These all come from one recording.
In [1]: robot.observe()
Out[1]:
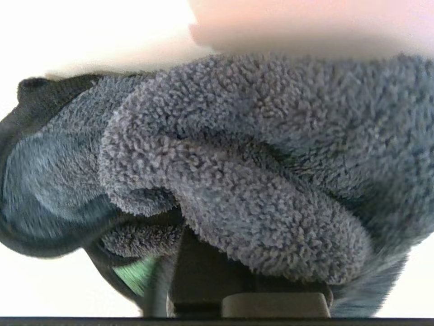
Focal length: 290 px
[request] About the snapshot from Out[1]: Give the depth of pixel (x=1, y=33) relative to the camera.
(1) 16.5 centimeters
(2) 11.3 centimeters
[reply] 2
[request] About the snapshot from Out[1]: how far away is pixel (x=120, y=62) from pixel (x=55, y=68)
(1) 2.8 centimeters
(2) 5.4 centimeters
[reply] 1
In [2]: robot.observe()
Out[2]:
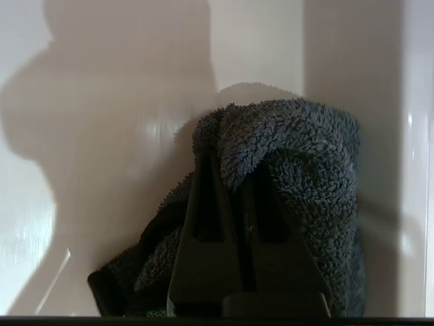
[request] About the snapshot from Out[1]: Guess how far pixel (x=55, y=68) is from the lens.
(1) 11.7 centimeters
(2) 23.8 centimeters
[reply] 1
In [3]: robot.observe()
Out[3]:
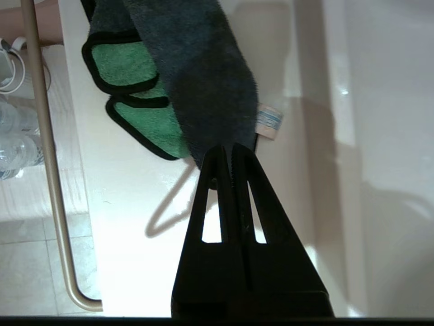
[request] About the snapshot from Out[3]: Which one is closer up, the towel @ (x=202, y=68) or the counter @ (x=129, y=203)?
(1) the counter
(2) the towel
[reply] 2
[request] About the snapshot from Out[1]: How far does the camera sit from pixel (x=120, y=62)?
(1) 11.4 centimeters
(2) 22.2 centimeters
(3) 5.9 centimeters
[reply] 1
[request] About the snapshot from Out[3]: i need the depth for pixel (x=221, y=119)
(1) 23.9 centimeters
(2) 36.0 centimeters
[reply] 1
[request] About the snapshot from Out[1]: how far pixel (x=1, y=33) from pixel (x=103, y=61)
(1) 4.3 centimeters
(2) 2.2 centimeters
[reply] 1
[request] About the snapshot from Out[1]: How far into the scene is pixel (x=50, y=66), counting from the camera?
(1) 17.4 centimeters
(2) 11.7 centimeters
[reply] 2
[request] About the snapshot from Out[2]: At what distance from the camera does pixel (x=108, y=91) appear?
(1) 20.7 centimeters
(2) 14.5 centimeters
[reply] 2
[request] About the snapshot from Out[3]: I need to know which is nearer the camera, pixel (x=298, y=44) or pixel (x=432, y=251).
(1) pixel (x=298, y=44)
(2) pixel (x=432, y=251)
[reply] 1
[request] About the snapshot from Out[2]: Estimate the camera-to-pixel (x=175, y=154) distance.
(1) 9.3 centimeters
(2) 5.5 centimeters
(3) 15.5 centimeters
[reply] 3
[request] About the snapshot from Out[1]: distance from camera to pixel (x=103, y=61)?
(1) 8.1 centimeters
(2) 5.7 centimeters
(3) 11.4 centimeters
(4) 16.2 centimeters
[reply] 3
